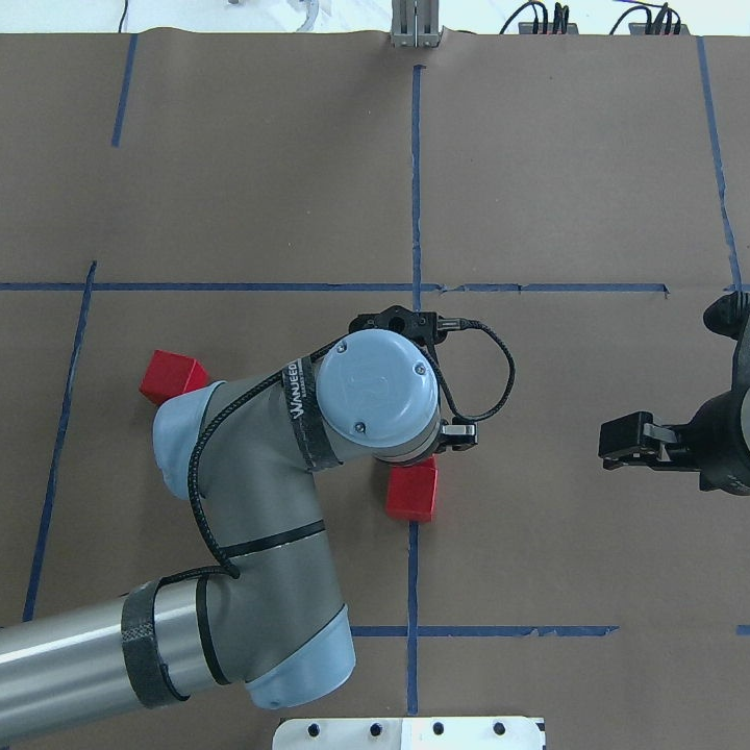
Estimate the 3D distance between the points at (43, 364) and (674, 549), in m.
0.751
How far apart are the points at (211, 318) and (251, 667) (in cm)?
50.6
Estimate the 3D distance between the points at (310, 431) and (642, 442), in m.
0.239
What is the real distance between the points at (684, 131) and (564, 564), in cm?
60.1
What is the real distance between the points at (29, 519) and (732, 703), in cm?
76.4
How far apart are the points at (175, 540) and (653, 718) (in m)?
0.528
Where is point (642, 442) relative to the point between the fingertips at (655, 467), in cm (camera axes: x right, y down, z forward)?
-4.3, -3.2, -10.7
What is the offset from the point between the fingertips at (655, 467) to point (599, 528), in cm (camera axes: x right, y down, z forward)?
-1.3, 8.7, 15.6
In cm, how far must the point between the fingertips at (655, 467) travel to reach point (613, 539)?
18.2
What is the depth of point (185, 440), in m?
0.484
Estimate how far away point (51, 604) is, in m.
0.762
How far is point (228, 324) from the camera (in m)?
0.883
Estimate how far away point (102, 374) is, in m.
0.856
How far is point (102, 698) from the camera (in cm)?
46.2
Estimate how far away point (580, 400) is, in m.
0.850
